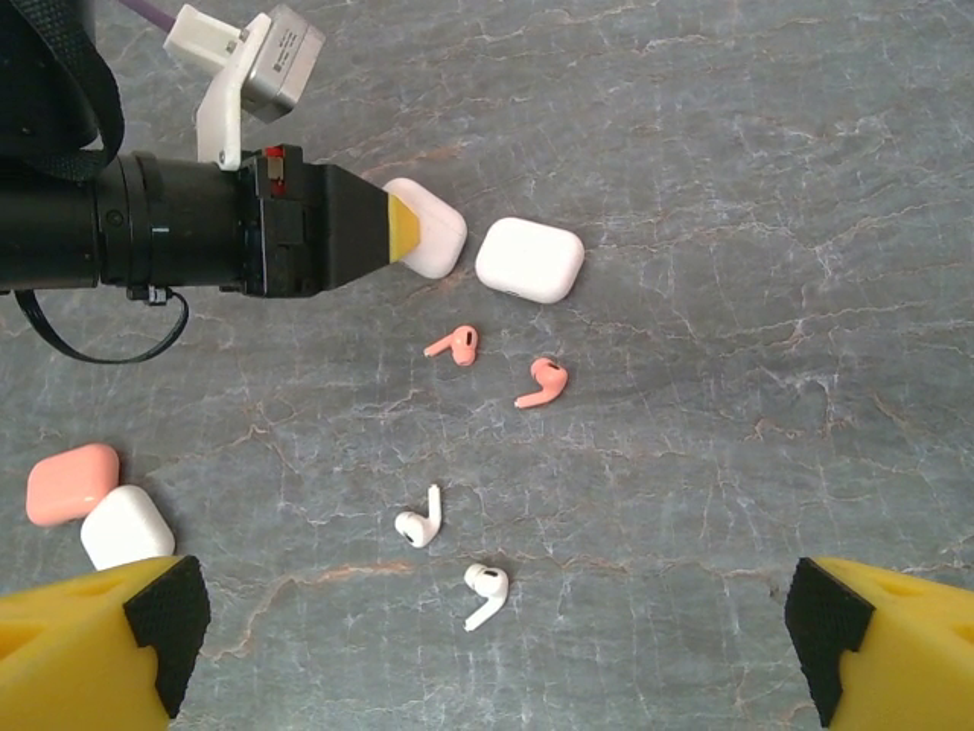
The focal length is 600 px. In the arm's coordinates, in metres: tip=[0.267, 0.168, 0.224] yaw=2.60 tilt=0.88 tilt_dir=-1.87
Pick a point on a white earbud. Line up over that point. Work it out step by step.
White earbud: at (419, 524)
Spot straight below the gripper: (618, 596)
Error right in the picture ~ -0.097 m
Error up in the picture ~ 0.035 m
Picture right, in the arm's axes = (cos(yaw), sin(yaw)) = (cos(2.60), sin(2.60)) = (-0.857, 0.516)
Picture up, in the arm's axes = (-sin(yaw), cos(yaw)) = (-0.516, -0.857)
Move = error right * picture right + error up * picture up = -0.097 * (-0.857, 0.516) + 0.035 * (-0.516, -0.857) = (0.065, -0.080) m
New position = tip + move = (0.267, 0.168) + (0.065, -0.080) = (0.332, 0.088) m
Length of the move = sqrt(0.065**2 + (-0.080)**2) = 0.103 m
Already lined up (within 0.02 m)? 0.103 >= 0.02, so no
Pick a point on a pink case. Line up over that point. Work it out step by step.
Pink case: at (73, 482)
Spot straight below the gripper: (618, 596)
Error right in the picture ~ -0.325 m
Error up in the picture ~ 0.067 m
Picture right, in the arm's axes = (cos(yaw), sin(yaw)) = (cos(2.60), sin(2.60)) = (-0.857, 0.516)
Picture up, in the arm's axes = (-sin(yaw), cos(yaw)) = (-0.516, -0.857)
Move = error right * picture right + error up * picture up = -0.325 * (-0.857, 0.516) + 0.067 * (-0.516, -0.857) = (0.244, -0.225) m
New position = tip + move = (0.267, 0.168) + (0.244, -0.225) = (0.511, -0.057) m
Length of the move = sqrt(0.244**2 + (-0.225)**2) = 0.332 m
Already lined up (within 0.02 m)? 0.332 >= 0.02, so no
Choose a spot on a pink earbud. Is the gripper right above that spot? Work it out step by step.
Pink earbud: at (454, 343)
Spot straight below the gripper: (618, 596)
Error right in the picture ~ -0.080 m
Error up in the picture ~ 0.134 m
Picture right, in the arm's axes = (cos(yaw), sin(yaw)) = (cos(2.60), sin(2.60)) = (-0.857, 0.516)
Picture up, in the arm's axes = (-sin(yaw), cos(yaw)) = (-0.516, -0.857)
Move = error right * picture right + error up * picture up = -0.080 * (-0.857, 0.516) + 0.134 * (-0.516, -0.857) = (-0.001, -0.156) m
New position = tip + move = (0.267, 0.168) + (-0.001, -0.156) = (0.266, 0.012) m
Length of the move = sqrt((-0.001)**2 + (-0.156)**2) = 0.156 m
Lined up (within 0.02 m)? 0.156 >= 0.02, so no
